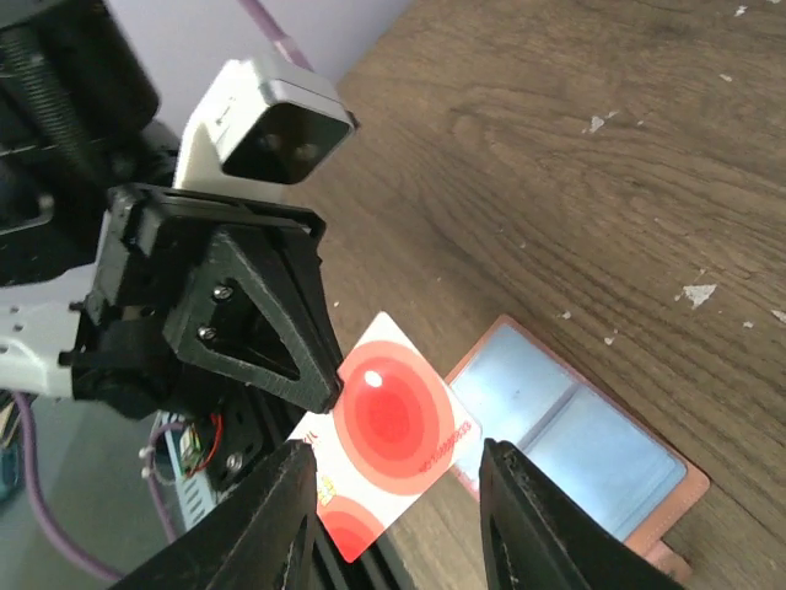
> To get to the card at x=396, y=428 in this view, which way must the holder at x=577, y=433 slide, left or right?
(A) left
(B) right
A
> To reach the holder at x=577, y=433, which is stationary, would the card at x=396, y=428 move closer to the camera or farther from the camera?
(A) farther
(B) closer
A
